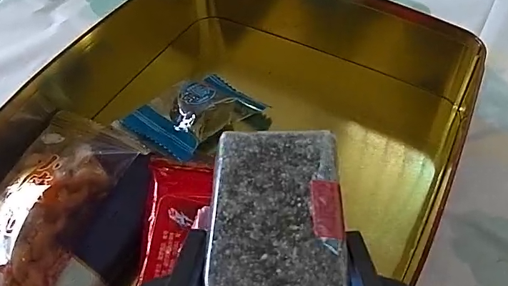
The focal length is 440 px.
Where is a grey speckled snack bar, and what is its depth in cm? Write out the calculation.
Location: (274, 280)
Edges: (210, 242), (342, 240)
Size in pixels = sqrt((342 - 210)**2 + (242 - 240)**2) = 132 px
Real size ~ 3.3 cm
Distance from the camera = focal length * real size / size in pixels = 440 * 3.3 / 132 = 11.0 cm
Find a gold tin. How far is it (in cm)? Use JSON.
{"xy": [353, 64], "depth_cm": 25.3}
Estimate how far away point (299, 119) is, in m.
0.230
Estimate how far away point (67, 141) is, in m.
0.177
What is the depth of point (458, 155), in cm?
14.9
